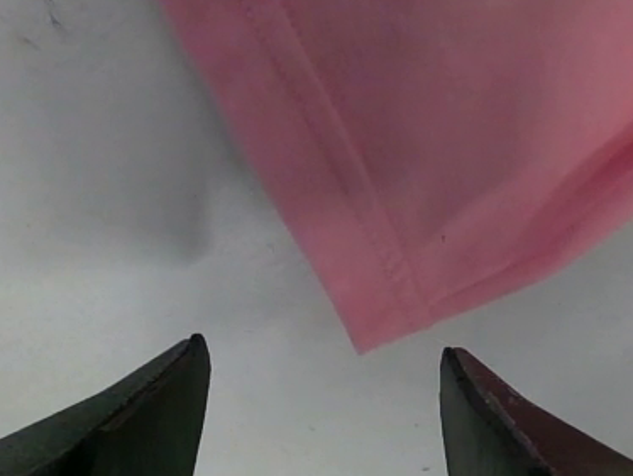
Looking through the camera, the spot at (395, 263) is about 17.8 centimeters away.
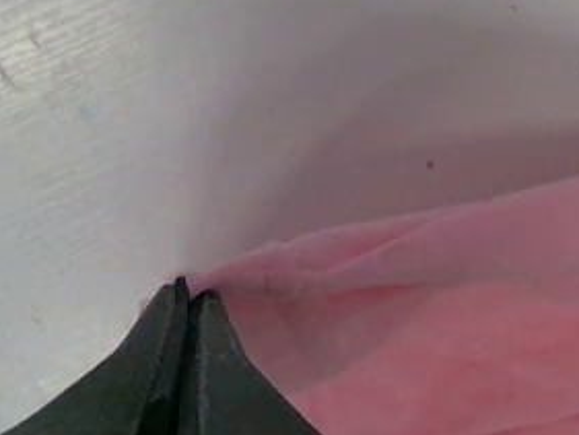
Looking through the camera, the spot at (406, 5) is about 29.4 centimeters away.
